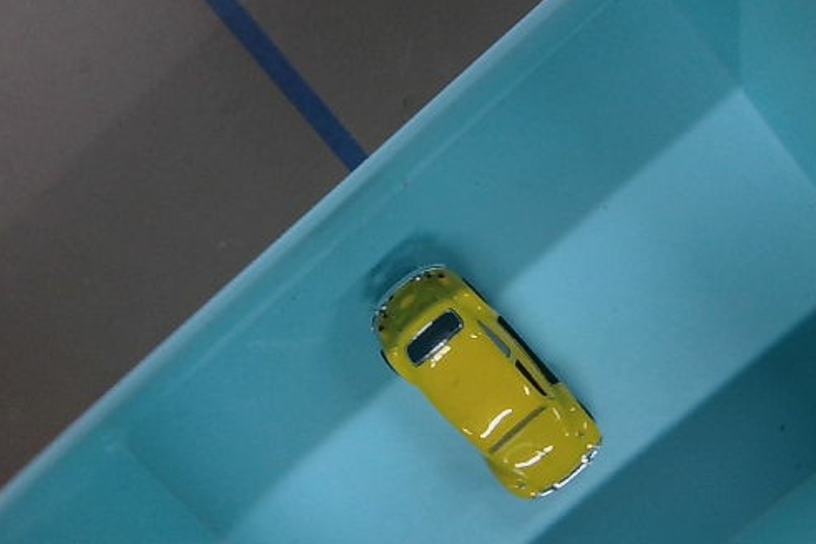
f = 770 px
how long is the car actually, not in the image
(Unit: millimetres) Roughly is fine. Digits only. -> 109
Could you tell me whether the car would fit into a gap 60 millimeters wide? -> yes
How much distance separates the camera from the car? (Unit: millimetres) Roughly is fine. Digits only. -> 300
